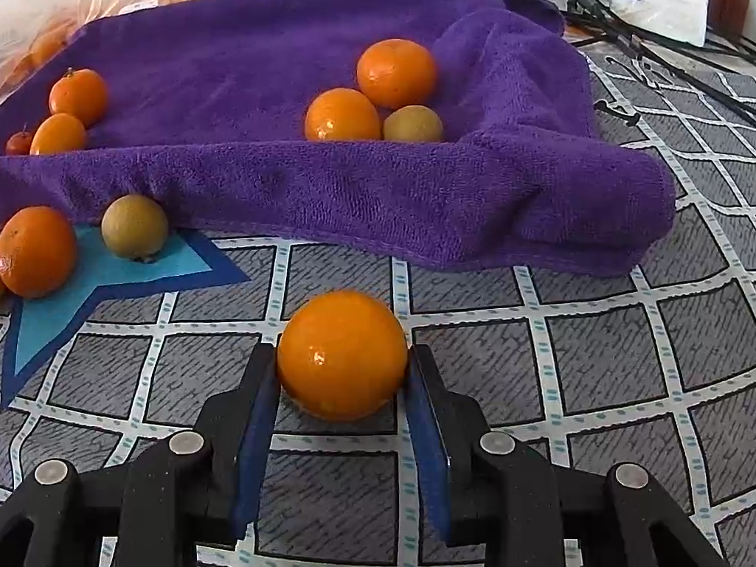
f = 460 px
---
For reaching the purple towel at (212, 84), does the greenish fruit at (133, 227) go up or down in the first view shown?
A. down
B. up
B. up

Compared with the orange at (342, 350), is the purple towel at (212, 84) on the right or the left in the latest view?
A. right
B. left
B. left

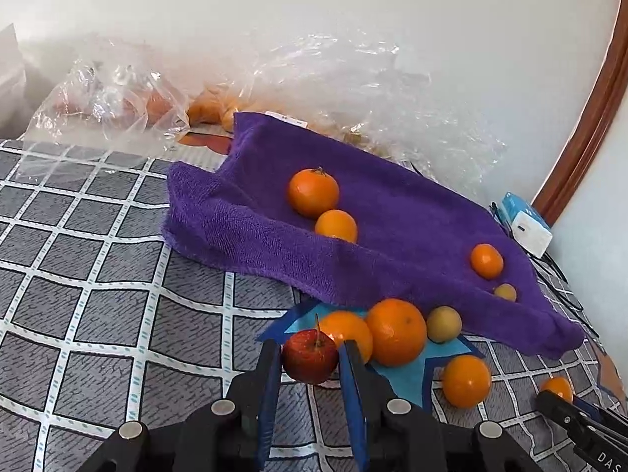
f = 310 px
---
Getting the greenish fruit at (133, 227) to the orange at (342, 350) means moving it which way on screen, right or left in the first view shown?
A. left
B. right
B. right

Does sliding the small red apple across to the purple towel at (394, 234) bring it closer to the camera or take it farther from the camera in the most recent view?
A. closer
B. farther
B. farther

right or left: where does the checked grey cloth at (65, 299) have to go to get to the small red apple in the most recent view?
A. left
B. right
B. right

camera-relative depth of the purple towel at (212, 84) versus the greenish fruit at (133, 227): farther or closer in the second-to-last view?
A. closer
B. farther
B. farther

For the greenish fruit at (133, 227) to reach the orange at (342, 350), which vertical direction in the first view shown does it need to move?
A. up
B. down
B. down

